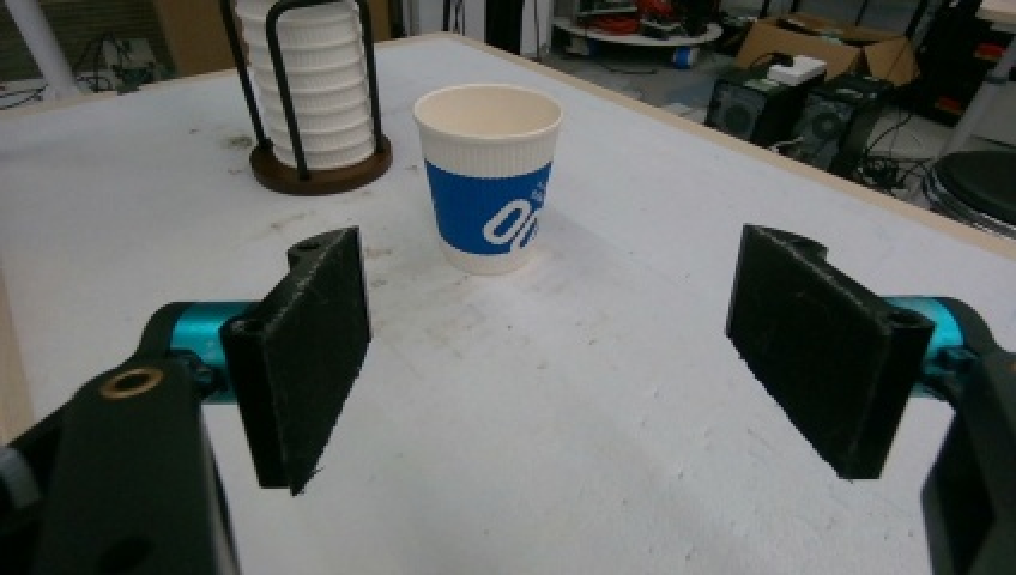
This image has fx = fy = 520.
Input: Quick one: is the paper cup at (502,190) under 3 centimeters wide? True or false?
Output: False
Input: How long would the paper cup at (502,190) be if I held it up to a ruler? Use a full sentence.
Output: The object referred to as the paper cup at (502,190) is roughly 11.1 centimeters long.
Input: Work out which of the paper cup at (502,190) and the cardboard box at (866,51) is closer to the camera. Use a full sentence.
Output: The nearer to the camera, of the paper cup at (502,190) and the cardboard box at (866,51), is the paper cup.
